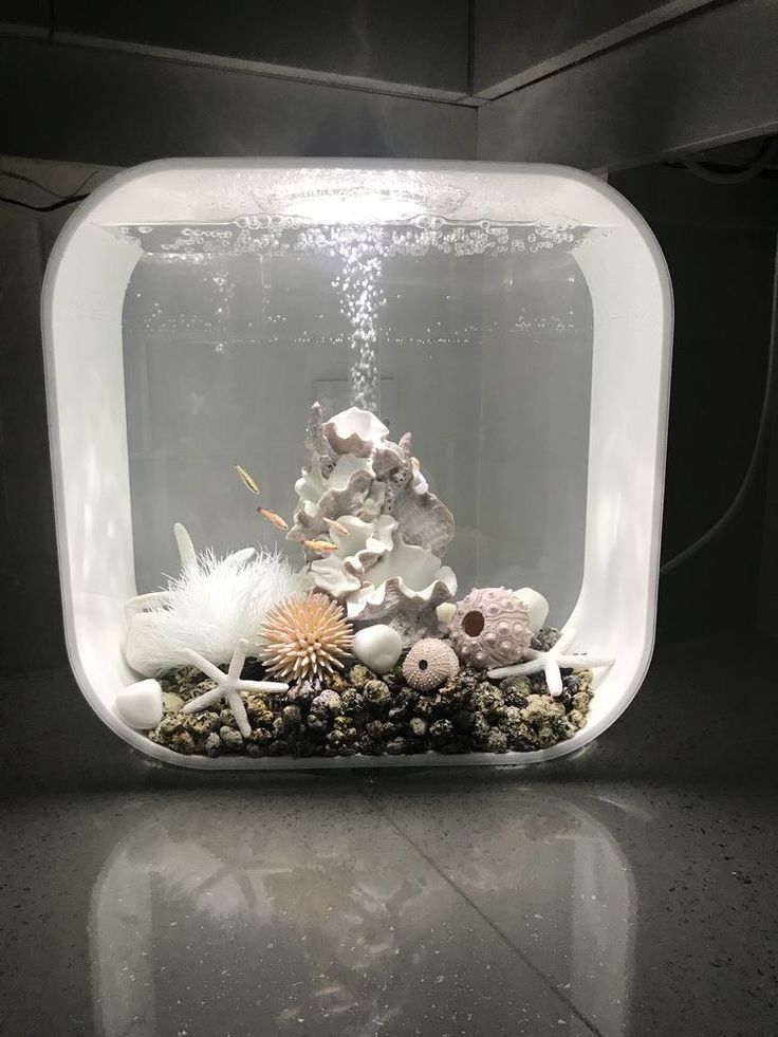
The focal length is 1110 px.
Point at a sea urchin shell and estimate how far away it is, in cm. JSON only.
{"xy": [304, 637], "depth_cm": 57.5}
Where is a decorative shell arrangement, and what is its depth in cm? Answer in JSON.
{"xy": [373, 524], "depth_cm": 61.3}
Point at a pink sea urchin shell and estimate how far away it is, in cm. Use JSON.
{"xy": [491, 628], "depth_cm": 59.3}
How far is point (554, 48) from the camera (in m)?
0.663
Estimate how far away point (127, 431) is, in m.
0.632
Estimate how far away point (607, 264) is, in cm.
60.0
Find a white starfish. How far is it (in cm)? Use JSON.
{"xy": [553, 663], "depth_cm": 59.8}
